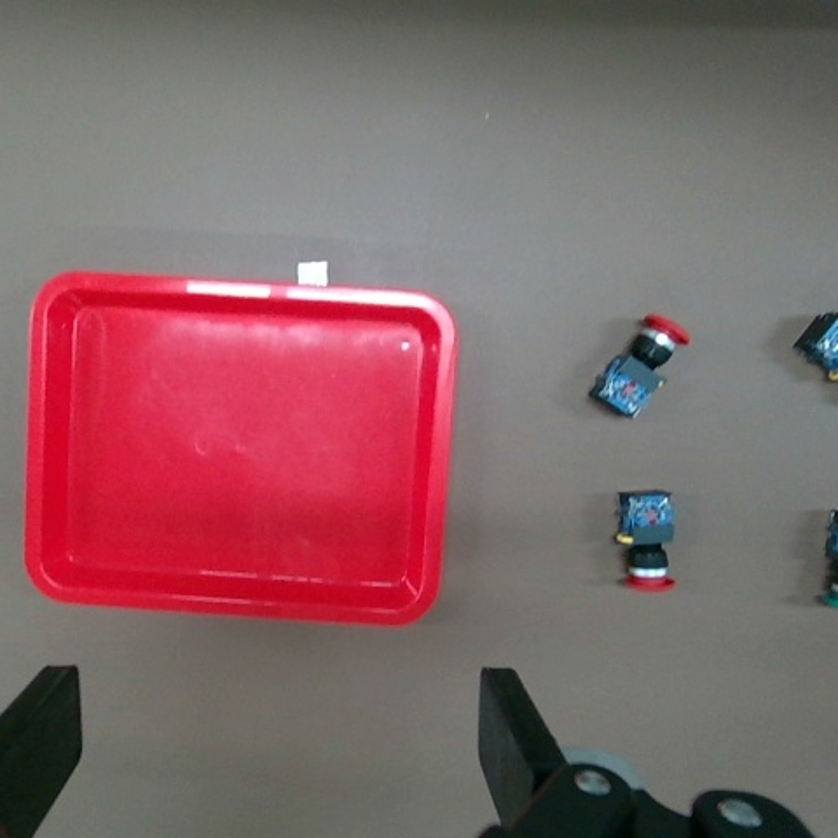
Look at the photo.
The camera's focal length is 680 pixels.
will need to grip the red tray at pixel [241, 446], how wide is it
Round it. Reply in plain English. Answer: Width-wise, the red tray at pixel [241, 446] comes in at 13 in.
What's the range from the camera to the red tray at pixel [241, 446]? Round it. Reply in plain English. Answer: Looking through the camera, the red tray at pixel [241, 446] is about 22 in away.
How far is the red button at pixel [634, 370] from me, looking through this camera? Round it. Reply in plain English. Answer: The z-distance from the camera to the red button at pixel [634, 370] is 21 in.
